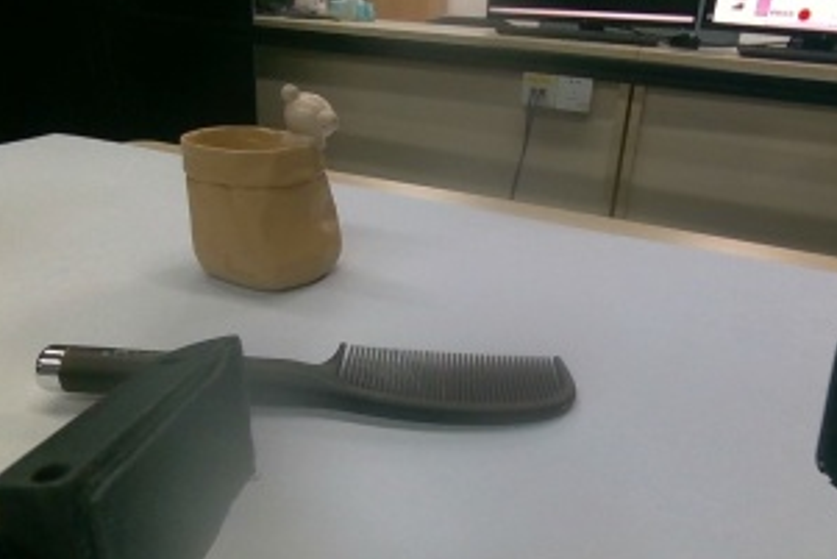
Input: Is the black comb sitting left or right of the tan fabric cup in the photo?
Output: Right.
Input: is a 6 cm opening between the fingers too small for the tan fabric cup?
Output: Yep.
Input: Down or up: in the picture, where is the tan fabric cup compared with the black comb?
Output: Up.
